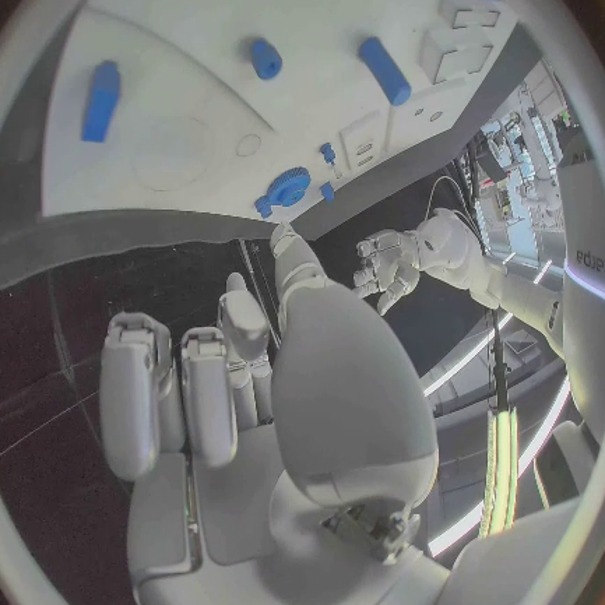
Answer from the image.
Find the distance between pixel (252, 249) and the camera. Tell me briefly.

Pixel (252, 249) is at a depth of 111.3 centimetres.

Is the camera more than 30 centimetres away from pixel (185, 316)? (Y/N)

Y

Okay, how far behind pixel (175, 130) does pixel (175, 282) sit? Tell me briefly.

Subtracting the depth of pixel (175, 130) from that of pixel (175, 282) gives 54.8 centimetres.

Looking at this photo, what's the depth of pixel (257, 254)? Tell me briefly.

Looking through the camera, pixel (257, 254) is about 110.5 centimetres away.

Answer this for the image: pixel (213, 227) closer to the camera than pixel (241, 154)? (Y/N)

N

